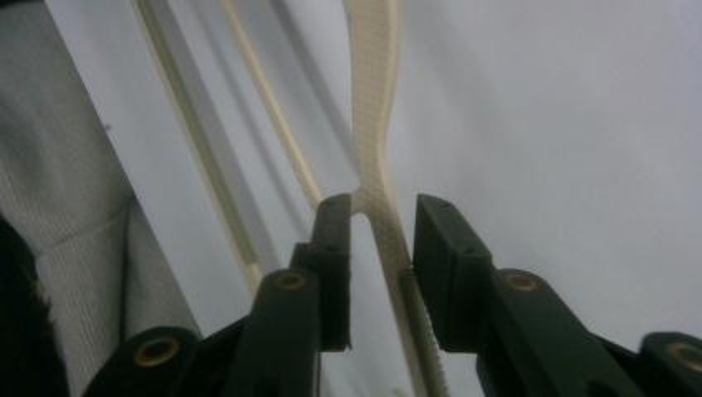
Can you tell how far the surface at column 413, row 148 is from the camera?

0.175 metres.

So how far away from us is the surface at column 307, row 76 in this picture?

0.182 metres.

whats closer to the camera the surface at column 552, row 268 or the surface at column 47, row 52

The surface at column 552, row 268.

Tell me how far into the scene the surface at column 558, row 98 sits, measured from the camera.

0.175 metres.

